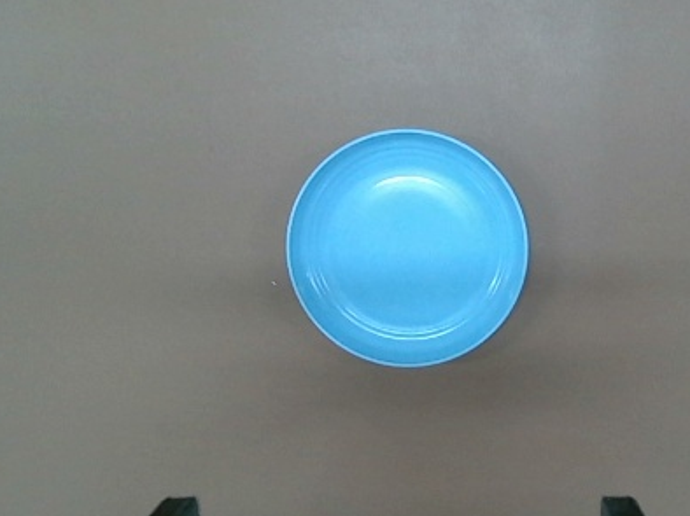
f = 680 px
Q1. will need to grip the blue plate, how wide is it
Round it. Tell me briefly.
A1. Roughly 8 inches.

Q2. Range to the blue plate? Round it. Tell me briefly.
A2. About 22 inches from the camera.

